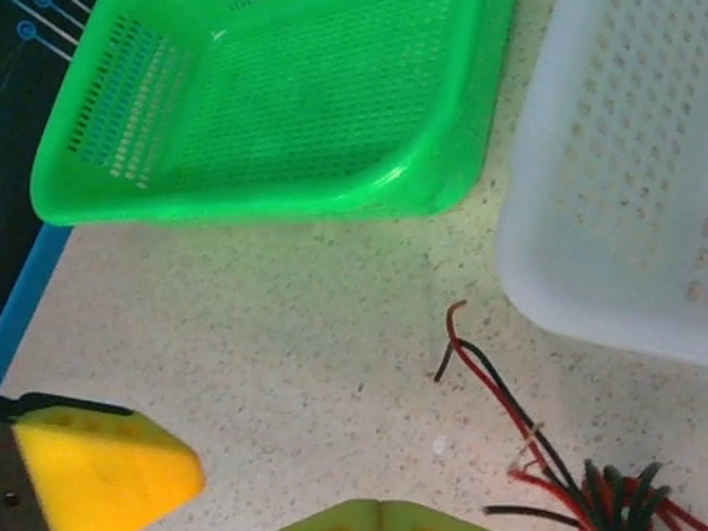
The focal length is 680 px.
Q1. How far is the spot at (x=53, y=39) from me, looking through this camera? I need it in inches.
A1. 28 inches

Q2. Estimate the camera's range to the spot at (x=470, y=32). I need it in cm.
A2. 32 centimeters

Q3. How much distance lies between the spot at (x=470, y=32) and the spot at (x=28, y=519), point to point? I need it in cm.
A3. 27 centimeters

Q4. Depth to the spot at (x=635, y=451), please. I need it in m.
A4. 0.30 meters

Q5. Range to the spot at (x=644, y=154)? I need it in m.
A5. 0.30 meters

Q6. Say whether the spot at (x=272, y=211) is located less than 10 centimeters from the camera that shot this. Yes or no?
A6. no

